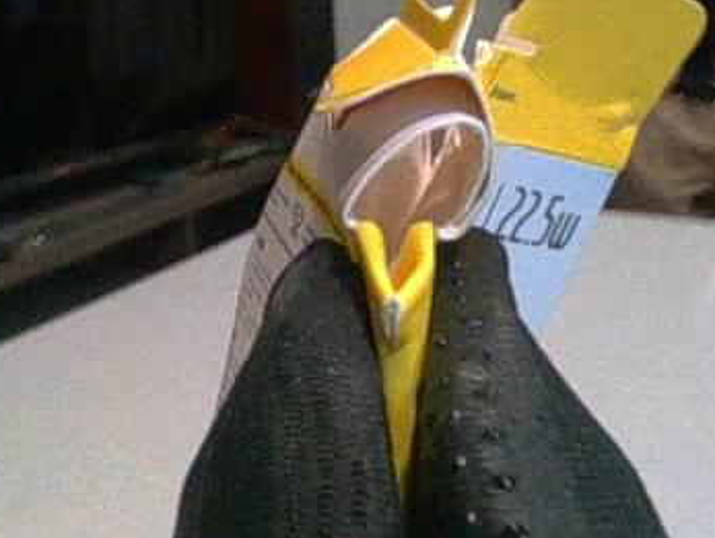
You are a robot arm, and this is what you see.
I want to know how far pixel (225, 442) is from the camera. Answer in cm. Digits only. 6.7
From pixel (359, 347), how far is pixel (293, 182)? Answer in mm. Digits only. 53
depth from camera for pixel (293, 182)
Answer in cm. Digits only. 12.1
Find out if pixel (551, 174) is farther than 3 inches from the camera yes
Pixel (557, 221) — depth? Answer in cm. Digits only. 14.2
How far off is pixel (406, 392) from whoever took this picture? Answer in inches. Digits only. 3.1
